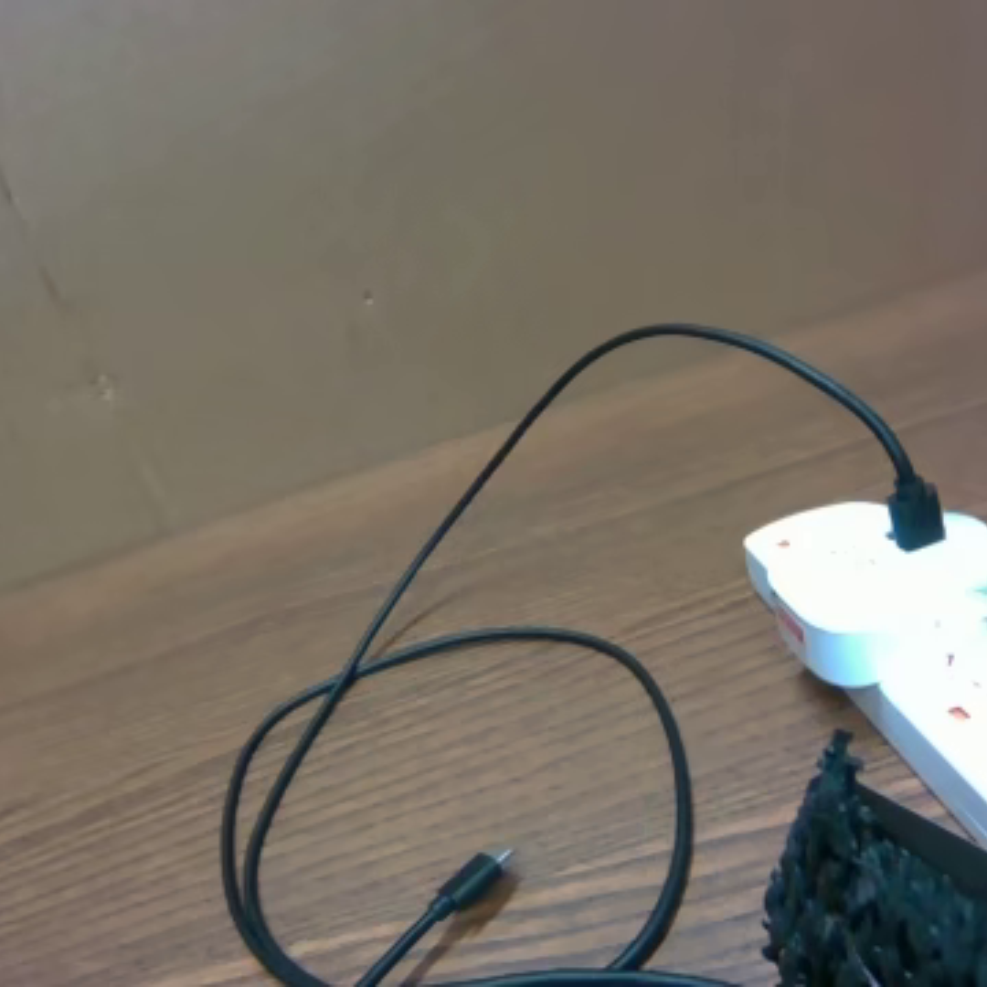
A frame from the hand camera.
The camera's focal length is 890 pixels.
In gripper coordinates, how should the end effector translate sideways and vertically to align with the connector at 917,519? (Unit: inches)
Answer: 7.0 in to the right, 2.3 in down.
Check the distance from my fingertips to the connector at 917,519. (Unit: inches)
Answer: 10.4 in.
